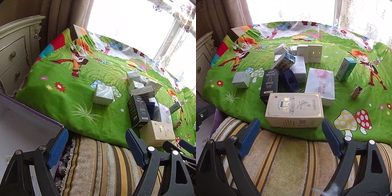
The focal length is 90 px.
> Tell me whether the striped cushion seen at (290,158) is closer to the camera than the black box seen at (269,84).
yes
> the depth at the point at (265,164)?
10.9 centimetres
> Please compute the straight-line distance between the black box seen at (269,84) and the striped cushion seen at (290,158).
15.4 centimetres
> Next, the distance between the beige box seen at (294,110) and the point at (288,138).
6.7 centimetres
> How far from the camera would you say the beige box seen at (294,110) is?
15.0 centimetres
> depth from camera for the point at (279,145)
15.1 centimetres
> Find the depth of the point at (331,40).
40.4 centimetres
